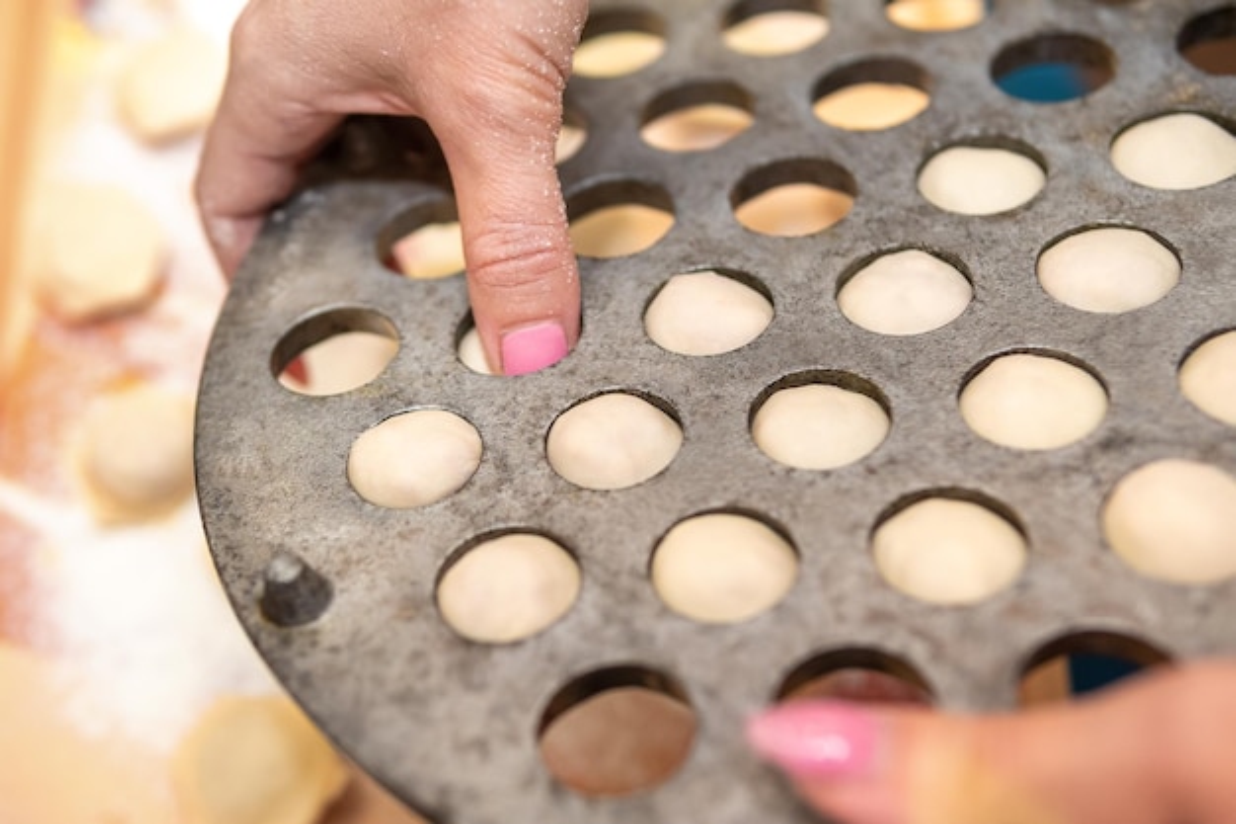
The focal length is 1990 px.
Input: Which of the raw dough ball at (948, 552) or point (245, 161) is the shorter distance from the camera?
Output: raw dough ball at (948, 552)
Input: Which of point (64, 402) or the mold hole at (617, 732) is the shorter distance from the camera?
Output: mold hole at (617, 732)
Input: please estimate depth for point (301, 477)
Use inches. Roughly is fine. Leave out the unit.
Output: 13
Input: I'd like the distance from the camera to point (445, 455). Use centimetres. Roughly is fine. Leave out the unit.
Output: 34
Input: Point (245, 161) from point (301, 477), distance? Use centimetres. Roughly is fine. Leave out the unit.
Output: 9
